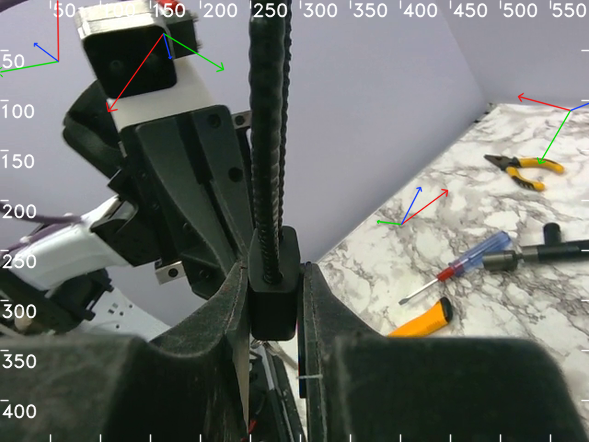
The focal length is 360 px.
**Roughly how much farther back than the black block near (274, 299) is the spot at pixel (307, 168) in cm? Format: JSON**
{"value_cm": 69.1}

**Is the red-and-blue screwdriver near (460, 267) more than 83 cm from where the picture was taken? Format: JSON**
{"value": false}

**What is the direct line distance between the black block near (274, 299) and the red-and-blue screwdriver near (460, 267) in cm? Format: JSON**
{"value_cm": 51.0}

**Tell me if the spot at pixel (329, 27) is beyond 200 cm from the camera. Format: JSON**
{"value": false}

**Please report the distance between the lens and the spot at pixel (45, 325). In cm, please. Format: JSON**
{"value_cm": 47.4}

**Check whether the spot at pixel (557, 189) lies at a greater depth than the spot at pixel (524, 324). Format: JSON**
{"value": true}

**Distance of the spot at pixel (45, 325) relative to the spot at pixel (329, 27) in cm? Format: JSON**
{"value_cm": 70.5}

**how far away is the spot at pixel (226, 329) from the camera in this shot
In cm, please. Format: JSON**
{"value_cm": 8.2}

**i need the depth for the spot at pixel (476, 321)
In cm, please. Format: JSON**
{"value_cm": 49.2}

